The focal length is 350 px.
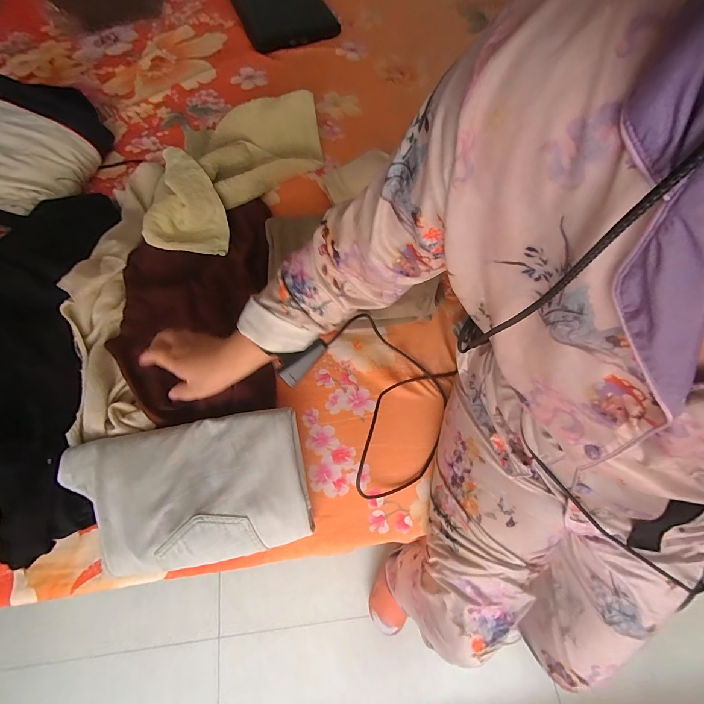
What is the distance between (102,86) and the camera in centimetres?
85.1

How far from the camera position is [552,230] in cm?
20.4

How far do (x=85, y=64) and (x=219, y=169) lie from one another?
0.649 metres

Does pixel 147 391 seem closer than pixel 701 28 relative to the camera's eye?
No

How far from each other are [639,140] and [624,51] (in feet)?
0.119

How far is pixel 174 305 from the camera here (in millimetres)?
557

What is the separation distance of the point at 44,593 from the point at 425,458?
0.580 metres

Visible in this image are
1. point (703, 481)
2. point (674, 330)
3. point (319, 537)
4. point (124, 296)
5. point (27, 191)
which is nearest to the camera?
point (674, 330)

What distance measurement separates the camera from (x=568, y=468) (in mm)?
372

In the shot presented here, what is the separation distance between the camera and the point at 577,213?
18.5 cm

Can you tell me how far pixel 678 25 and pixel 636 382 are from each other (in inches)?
7.35

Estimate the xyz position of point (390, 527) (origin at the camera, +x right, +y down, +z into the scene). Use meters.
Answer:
(0.058, 0.260, 0.516)

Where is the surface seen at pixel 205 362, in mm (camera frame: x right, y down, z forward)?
(-178, 13, 422)

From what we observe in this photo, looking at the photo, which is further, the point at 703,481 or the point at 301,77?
the point at 301,77

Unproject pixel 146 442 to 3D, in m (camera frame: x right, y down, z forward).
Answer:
(-0.279, 0.123, 0.472)

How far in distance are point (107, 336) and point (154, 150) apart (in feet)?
1.598

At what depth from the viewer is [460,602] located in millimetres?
454

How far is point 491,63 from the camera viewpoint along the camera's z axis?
169 mm

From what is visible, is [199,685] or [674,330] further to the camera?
[199,685]

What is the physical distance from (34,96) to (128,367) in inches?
26.03

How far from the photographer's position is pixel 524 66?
162 mm

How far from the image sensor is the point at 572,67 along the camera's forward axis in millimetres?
152

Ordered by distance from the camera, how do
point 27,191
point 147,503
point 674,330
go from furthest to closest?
1. point 27,191
2. point 147,503
3. point 674,330
